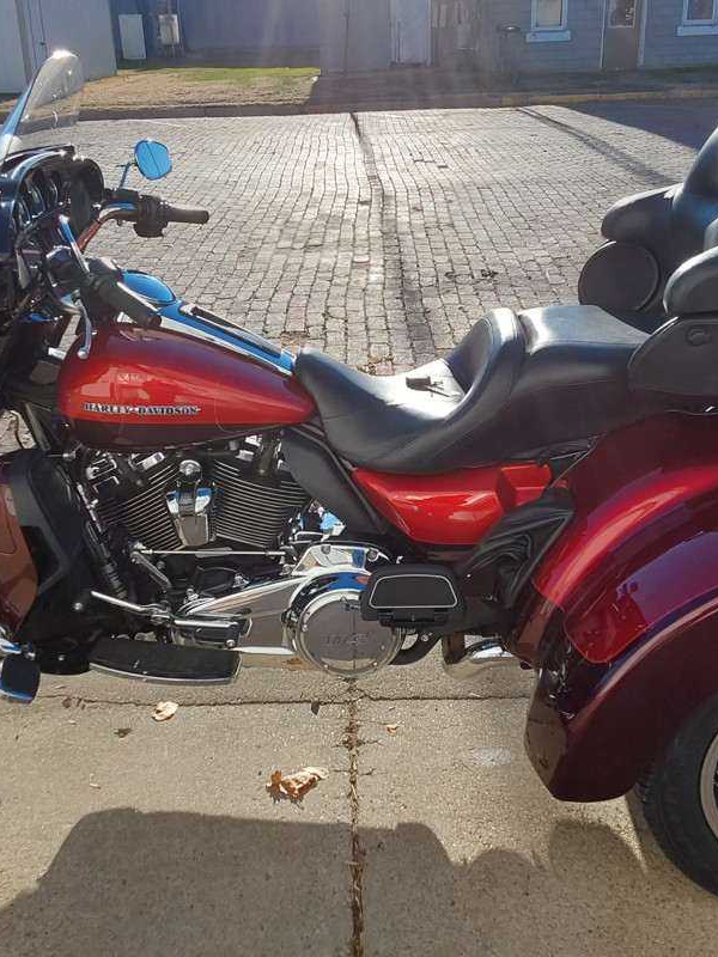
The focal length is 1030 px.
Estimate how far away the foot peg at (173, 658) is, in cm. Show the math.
Edge pixels: (89, 654), (237, 672)
Actual span ~ 29.1 cm
Span in pixels = sqrt((237 - 89)**2 + (672 - 654)**2) = 149 px
Distance from the camera = focal length * actual span / span in pixels = 1030 * 29.1 / 149 = 201.2 cm
